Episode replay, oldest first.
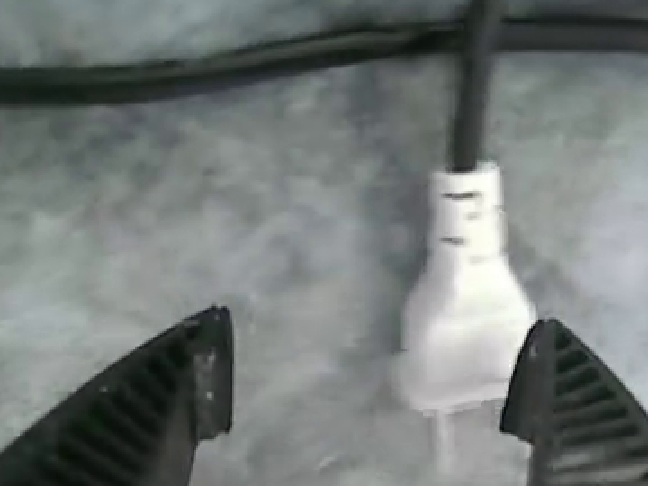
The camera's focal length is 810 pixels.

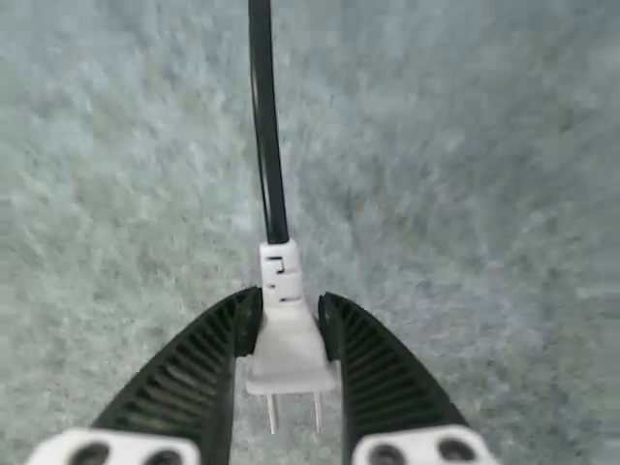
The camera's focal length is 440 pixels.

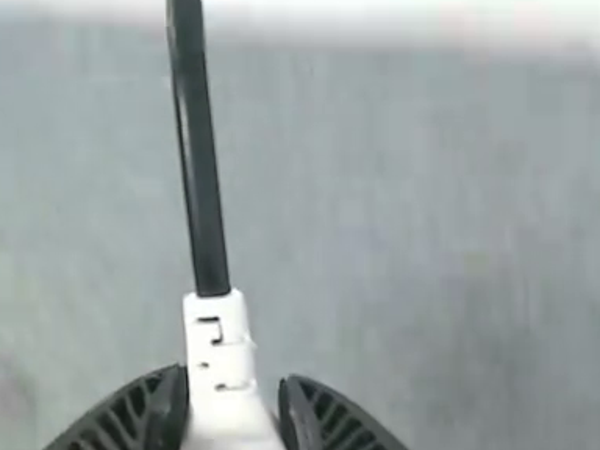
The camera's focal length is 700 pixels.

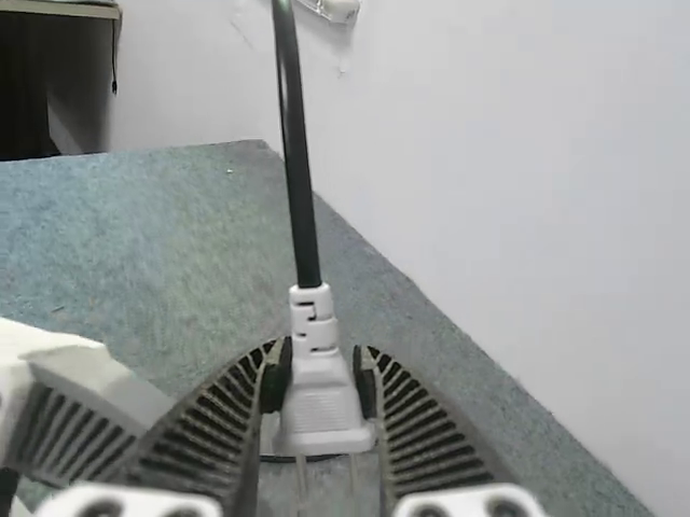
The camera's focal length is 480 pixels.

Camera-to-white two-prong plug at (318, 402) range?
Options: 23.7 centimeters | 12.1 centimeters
12.1 centimeters

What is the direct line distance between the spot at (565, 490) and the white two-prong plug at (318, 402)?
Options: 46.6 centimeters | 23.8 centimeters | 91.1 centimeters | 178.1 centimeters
46.6 centimeters

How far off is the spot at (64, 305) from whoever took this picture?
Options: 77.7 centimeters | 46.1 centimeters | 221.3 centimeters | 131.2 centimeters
46.1 centimeters

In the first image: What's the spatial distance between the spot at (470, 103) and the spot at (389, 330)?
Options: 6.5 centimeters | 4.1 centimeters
4.1 centimeters

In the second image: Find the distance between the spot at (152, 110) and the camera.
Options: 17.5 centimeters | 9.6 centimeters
17.5 centimeters

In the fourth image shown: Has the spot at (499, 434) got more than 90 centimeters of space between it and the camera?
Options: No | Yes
No

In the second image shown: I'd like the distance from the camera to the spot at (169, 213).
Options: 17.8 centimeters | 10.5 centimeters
17.8 centimeters

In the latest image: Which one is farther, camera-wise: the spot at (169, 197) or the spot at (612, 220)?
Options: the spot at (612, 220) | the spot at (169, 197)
the spot at (169, 197)

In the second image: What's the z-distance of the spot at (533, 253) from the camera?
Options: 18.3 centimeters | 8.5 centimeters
18.3 centimeters

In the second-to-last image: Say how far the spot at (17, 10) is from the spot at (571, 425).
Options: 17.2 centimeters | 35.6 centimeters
35.6 centimeters

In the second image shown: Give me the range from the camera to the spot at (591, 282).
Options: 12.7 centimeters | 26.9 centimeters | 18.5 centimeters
18.5 centimeters

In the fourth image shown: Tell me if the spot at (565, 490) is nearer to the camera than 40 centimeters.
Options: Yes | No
No

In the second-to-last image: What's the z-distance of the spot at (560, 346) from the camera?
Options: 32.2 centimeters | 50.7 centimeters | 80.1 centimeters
32.2 centimeters

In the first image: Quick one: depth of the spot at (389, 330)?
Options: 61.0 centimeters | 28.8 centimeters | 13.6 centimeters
13.6 centimeters

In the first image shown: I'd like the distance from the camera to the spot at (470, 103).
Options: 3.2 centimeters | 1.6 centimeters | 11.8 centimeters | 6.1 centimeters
11.8 centimeters

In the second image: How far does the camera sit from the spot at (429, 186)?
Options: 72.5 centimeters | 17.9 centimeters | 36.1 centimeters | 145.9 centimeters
17.9 centimeters

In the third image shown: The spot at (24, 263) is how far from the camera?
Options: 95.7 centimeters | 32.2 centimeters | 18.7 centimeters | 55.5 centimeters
32.2 centimeters

